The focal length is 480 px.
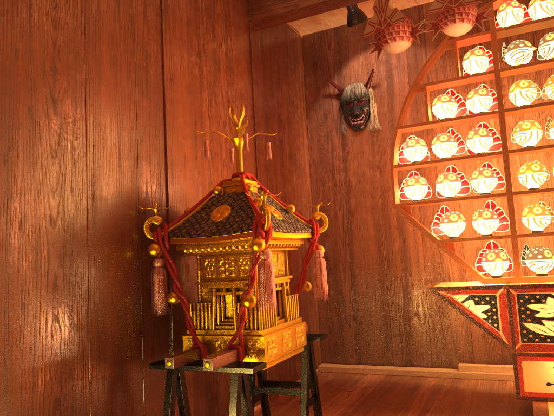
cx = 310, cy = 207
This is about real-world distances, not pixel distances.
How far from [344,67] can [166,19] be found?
5.40 feet

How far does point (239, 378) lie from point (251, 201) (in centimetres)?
66

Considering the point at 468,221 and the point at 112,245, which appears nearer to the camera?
the point at 112,245

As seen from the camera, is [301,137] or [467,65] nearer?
[467,65]

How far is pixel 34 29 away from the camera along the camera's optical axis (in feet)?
5.26

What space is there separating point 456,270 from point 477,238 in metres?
0.68

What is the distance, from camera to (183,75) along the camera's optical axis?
2323 mm

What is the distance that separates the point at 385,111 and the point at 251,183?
1666 millimetres

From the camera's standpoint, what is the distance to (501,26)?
2680mm

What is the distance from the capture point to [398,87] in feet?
11.2

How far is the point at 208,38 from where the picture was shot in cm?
255

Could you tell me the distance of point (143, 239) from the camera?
1.97 meters

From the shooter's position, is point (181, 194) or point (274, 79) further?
point (274, 79)

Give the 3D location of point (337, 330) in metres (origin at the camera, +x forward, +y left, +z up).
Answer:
(3.47, -0.20, -0.88)

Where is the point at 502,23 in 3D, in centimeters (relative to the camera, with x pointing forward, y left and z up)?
(258, -104, 99)

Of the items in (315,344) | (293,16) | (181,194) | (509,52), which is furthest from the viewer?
(315,344)

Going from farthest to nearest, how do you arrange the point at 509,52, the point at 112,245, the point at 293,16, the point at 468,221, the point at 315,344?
the point at 315,344 → the point at 468,221 → the point at 293,16 → the point at 509,52 → the point at 112,245

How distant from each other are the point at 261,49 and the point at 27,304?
84.2 inches

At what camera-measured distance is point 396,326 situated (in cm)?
330

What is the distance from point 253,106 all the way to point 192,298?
4.16 feet

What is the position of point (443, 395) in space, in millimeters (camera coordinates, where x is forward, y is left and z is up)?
(2670, -745, -1047)

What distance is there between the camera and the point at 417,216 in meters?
3.29

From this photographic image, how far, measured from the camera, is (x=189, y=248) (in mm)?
1959
